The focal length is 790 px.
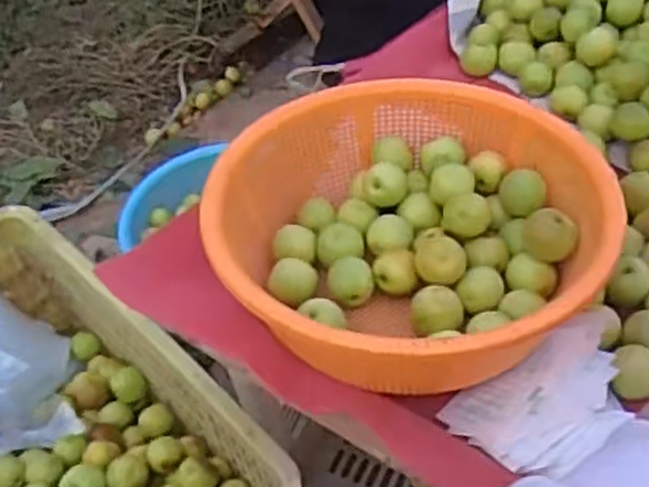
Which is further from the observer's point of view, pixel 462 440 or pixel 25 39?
pixel 25 39

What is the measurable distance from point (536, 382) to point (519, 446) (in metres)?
0.05

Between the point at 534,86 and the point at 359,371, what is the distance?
0.34 meters

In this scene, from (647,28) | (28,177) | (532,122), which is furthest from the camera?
(28,177)

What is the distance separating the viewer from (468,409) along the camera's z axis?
50.8cm

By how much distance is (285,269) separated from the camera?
1.829 feet

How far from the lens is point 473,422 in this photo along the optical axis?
497 millimetres

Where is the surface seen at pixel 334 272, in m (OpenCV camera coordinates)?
(0.007, 0.020, 0.553)

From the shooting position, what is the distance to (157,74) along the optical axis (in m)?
1.40

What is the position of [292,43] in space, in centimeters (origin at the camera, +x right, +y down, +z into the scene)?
(-5.8, -36.4, 145.0)

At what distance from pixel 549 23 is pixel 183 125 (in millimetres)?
776

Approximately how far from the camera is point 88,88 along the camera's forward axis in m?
1.40

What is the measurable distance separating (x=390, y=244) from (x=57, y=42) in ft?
3.93

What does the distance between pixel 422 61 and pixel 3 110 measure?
966 mm

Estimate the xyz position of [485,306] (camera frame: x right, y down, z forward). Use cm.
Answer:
(10.8, 4.3, 53.0)

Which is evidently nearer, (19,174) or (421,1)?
(421,1)

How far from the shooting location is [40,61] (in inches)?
60.40

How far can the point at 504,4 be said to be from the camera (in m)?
0.77

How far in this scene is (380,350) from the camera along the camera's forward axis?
478 mm

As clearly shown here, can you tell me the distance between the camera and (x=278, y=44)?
1.45 meters

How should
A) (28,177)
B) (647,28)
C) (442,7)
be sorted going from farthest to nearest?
(28,177)
(442,7)
(647,28)

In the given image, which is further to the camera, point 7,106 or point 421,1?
point 7,106

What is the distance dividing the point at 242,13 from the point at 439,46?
81.3 cm
